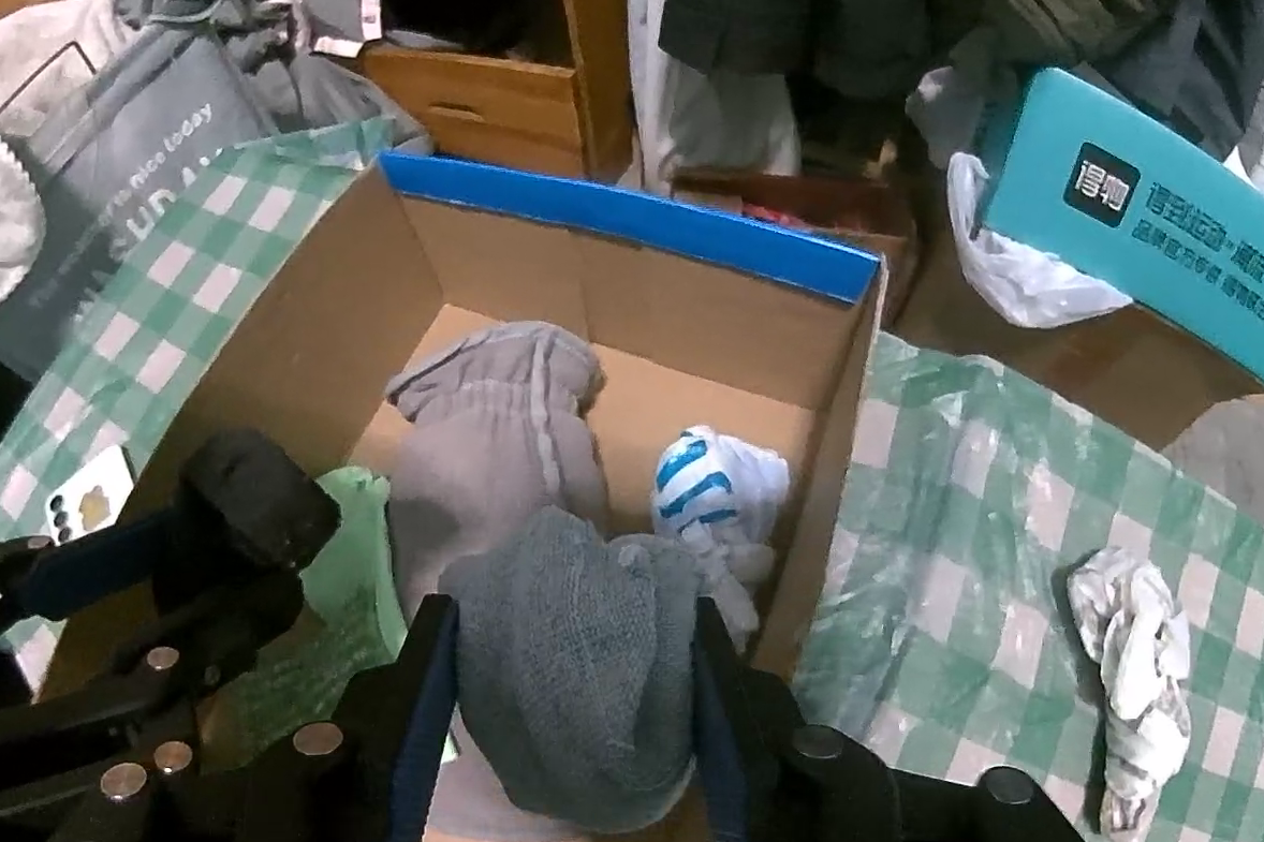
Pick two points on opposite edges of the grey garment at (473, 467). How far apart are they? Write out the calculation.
True span ≈ 8.6 cm
Edge pixels: (390, 470), (601, 464)
Span in the image = √((601 − 390)² + (470 − 464)²) = 211 px
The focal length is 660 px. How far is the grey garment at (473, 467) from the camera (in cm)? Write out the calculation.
Distance from the camera = focal length × true span / span in the image = 660 × 8.6 / 211 = 26.9 cm
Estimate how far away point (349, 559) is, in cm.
26.9
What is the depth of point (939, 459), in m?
0.27
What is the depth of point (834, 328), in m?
0.24
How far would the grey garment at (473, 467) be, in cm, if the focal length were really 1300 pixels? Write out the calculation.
Distance from the camera = focal length × true span / span in the image = 1300 × 8.6 / 211 = 53.0 cm
